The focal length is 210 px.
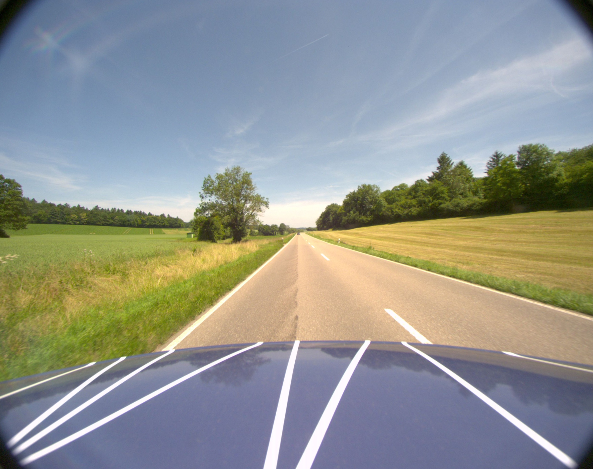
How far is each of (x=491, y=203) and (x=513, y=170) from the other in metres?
11.0

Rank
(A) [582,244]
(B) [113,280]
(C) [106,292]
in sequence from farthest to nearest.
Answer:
(A) [582,244] → (B) [113,280] → (C) [106,292]

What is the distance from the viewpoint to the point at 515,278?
1070 cm

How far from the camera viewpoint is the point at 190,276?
35.7 ft

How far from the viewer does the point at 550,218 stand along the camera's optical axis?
121 feet

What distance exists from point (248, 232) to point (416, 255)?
45.5 m

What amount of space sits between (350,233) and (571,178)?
51.8 m

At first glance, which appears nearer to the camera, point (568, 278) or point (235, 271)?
point (235, 271)

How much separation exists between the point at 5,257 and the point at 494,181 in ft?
292

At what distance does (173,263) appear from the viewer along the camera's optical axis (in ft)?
49.1

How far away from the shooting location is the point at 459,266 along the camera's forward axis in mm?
14078

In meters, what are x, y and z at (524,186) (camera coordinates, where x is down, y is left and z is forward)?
(-13.13, -58.88, 54.04)

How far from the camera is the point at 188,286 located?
24.7ft

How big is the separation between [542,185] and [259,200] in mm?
69617

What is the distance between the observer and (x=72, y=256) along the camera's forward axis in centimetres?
1343

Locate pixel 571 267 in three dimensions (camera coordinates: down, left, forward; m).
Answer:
(1.93, -17.13, 13.05)

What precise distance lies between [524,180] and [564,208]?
34.7ft

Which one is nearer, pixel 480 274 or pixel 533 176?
pixel 480 274

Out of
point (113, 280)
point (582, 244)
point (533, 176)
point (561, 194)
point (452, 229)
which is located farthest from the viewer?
point (533, 176)

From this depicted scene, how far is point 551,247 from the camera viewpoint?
21.0 metres

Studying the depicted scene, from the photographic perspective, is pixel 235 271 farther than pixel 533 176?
No

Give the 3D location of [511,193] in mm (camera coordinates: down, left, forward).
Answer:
(-11700, -57374, 55901)

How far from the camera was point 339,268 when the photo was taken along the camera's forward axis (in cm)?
985
